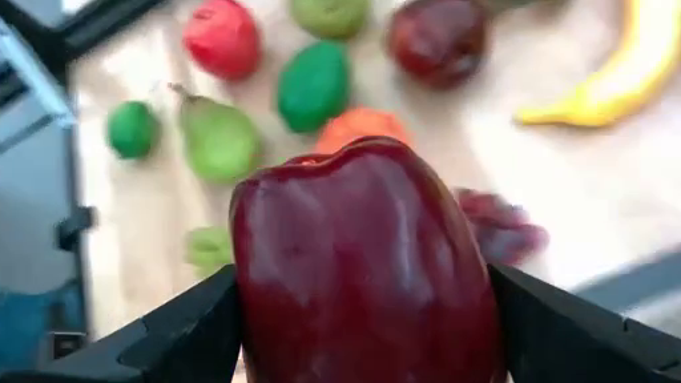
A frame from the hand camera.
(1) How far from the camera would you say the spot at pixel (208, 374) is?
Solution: 3.0 in
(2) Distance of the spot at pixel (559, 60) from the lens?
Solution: 14.4 in
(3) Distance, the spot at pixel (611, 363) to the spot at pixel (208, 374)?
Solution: 2.6 in
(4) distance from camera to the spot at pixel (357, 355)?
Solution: 3.2 in
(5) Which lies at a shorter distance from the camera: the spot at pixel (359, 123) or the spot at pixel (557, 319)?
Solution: the spot at pixel (557, 319)
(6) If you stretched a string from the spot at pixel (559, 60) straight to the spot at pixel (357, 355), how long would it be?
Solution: 14.4 in
